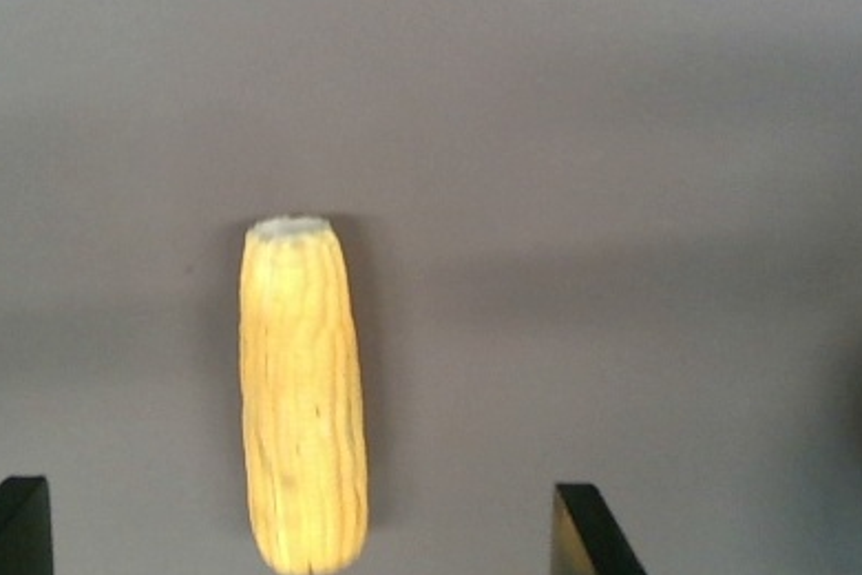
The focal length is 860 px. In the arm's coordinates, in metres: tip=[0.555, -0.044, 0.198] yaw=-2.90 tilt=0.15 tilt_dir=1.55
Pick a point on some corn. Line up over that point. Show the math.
Corn: pixel (303, 430)
Spot straight below the gripper: (353, 208)
Gap right in the image ≈ -0.020 m
Gap up in the image ≈ -0.081 m
Image right, in the arm's axes = (cos(yaw), sin(yaw)) = (cos(-2.90), sin(-2.90)) = (-0.971, -0.239)
Image up, in the arm's axes = (-sin(yaw), cos(yaw)) = (0.239, -0.971)
Move = gap right × image right + gap up × image up = -0.020 × (-0.971, -0.239) + (-0.081) × (0.239, -0.971) = (0.000, 0.083) m
New position = tip + move = (0.555, -0.044) + (0.000, 0.083) = (0.555, 0.039) m
Length of the move = √(0.000² + 0.083²) = 0.083 m
Lined up before the move (within 0.02 m)? 0.083 ≥ 0.02, so no
